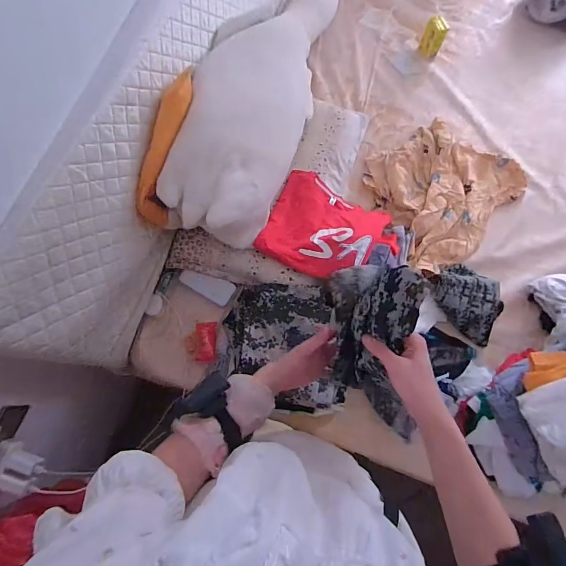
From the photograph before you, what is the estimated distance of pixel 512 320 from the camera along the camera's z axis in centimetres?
101.8

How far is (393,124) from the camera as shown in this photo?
1.16m

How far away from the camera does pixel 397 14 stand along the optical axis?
1328mm

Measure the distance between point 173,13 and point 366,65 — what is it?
69.0 centimetres

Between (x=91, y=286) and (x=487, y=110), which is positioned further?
(x=487, y=110)

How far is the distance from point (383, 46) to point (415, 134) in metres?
0.38

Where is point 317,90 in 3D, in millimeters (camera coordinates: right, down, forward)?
(118, -651, 1216)

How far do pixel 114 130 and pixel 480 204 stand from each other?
39.15 inches

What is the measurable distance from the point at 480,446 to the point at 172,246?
36.70 inches

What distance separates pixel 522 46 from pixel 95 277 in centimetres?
154.5

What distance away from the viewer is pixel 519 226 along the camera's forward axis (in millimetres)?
1082

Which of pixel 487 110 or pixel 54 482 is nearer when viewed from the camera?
pixel 54 482

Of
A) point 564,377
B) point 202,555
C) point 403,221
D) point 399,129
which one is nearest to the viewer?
point 202,555

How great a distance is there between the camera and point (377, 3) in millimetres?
1354

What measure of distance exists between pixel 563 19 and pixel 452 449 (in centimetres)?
155.8

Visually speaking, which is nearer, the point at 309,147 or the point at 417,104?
the point at 309,147

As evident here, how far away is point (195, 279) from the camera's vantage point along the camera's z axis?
1.01 metres

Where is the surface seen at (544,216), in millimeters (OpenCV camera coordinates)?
(785, -201, 1082)

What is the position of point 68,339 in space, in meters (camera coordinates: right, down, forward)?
(-0.449, 0.119, 0.754)

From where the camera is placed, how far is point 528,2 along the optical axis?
4.055 feet

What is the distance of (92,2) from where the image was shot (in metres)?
0.65

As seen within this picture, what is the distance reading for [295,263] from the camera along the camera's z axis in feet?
3.16

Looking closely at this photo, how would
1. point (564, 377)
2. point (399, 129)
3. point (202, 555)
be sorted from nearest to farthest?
point (202, 555) → point (564, 377) → point (399, 129)
